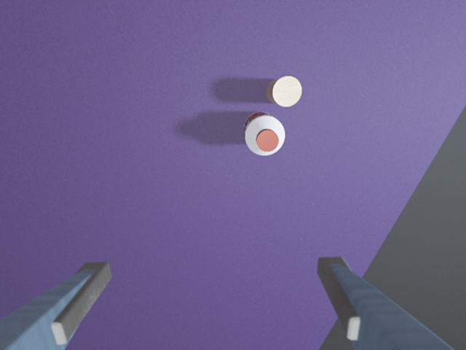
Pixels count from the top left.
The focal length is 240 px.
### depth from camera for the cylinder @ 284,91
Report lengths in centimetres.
33.4

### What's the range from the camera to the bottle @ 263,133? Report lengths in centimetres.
31.9

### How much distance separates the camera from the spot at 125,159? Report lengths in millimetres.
460

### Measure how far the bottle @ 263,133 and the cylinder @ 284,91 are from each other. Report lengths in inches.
2.8

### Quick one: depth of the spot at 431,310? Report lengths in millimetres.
1557

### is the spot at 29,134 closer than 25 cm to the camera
no

